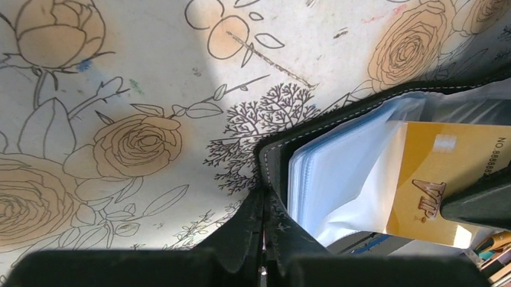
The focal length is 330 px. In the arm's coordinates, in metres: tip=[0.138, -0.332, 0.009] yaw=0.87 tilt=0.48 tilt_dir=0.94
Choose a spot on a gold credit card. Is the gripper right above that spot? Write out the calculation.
Gold credit card: at (446, 174)
Spot straight below the gripper: (261, 193)
Gap right in the image ~ 0.086 m
Gap up in the image ~ -0.001 m
Image right, in the arm's axes = (cos(yaw), sin(yaw)) = (cos(0.87), sin(0.87)) = (0.645, 0.764)
Image up, in the arm's axes = (-sin(yaw), cos(yaw)) = (-0.764, 0.645)
Move = gap right * image right + gap up * image up = 0.086 * (0.645, 0.764) + (-0.001) * (-0.764, 0.645) = (0.056, 0.065) m
Goal = tip + move = (0.138, -0.332) + (0.056, 0.065) = (0.194, -0.267) m
Length of the move = sqrt(0.056**2 + 0.065**2) = 0.086 m
Lined up (within 0.02 m)? 0.086 >= 0.02, so no
